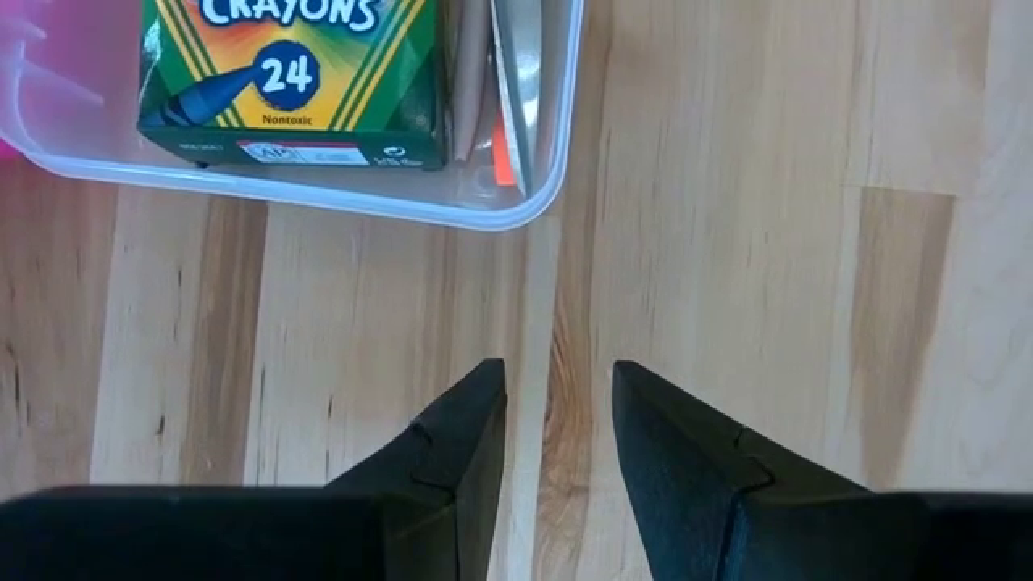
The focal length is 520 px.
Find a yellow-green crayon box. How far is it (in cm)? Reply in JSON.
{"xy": [288, 81], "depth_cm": 12.2}
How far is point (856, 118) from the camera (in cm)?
16.6
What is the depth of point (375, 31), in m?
0.122
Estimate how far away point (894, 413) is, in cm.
17.0
